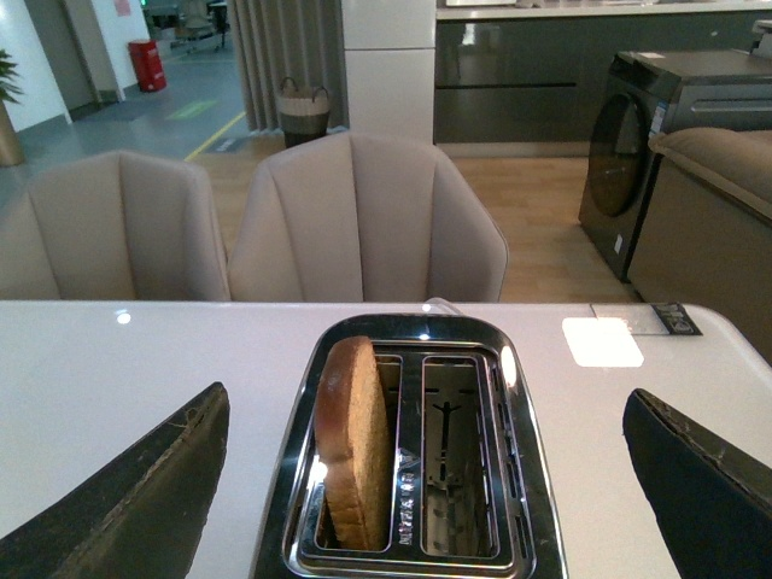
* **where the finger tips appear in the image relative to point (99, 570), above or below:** Above.
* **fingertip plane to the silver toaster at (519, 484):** 9.2 centimetres.
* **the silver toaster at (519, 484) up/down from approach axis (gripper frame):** 14.2 centimetres down.
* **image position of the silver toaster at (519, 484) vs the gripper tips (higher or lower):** Lower.
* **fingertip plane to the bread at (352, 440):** 9.8 centimetres.
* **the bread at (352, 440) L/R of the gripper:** Left.
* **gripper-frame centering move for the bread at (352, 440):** 2.5 centimetres left and 11.6 centimetres down.
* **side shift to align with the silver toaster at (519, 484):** 6.2 centimetres right.
